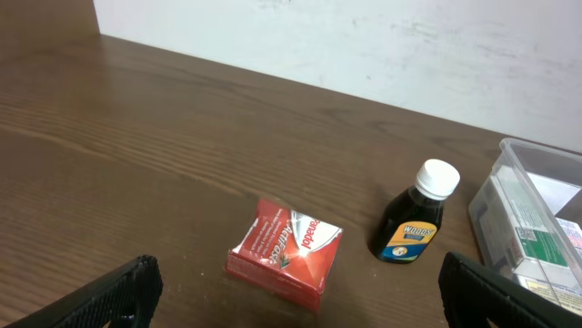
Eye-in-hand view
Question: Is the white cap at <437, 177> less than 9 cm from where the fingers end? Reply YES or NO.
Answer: NO

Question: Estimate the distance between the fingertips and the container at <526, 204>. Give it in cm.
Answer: 31.6 cm

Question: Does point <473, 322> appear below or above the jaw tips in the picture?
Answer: below

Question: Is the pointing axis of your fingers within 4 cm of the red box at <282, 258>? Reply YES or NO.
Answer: NO

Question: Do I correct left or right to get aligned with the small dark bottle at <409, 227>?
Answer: right

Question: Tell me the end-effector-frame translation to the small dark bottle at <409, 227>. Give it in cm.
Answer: right: 10.4 cm, down: 9.3 cm, forward: 14.1 cm

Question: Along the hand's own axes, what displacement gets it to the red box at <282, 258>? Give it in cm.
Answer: left: 0.8 cm, down: 10.3 cm, forward: 11.3 cm

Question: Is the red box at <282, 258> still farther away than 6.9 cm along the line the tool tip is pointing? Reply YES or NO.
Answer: YES

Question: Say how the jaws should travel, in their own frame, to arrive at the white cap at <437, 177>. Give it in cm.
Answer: right: 11.5 cm, down: 4.0 cm, forward: 13.5 cm

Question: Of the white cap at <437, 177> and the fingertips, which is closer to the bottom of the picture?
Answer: the fingertips

